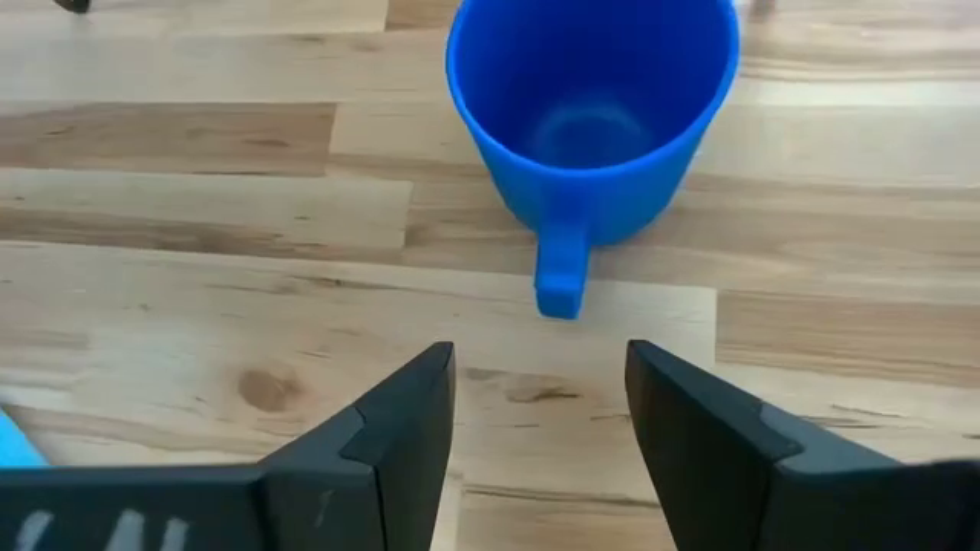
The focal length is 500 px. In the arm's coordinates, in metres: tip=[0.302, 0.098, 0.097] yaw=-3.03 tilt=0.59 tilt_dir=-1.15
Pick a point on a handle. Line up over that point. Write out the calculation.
Handle: pixel (562, 273)
Going straight down, the gripper lands at: (576, 370)
Offset right in the image ≈ 0.000 m
Offset up in the image ≈ 0.028 m
Image right, in the arm's axes = (cos(yaw), sin(yaw)) = (cos(-3.03), sin(-3.03)) = (-0.994, -0.111)
Image up, in the arm's axes = (-sin(yaw), cos(yaw)) = (0.111, -0.994)
Move = offset right × image right + offset up × image up = 0.000 × (-0.994, -0.111) + 0.028 × (0.111, -0.994) = (0.003, -0.028) m
New position = tip + move = (0.302, 0.098) + (0.003, -0.028) = (0.305, 0.070) m
Length of the move = √(0.003² + (-0.028)²) = 0.028 m
Already lined up (within 0.02 m)? 0.028 ≥ 0.02, so no
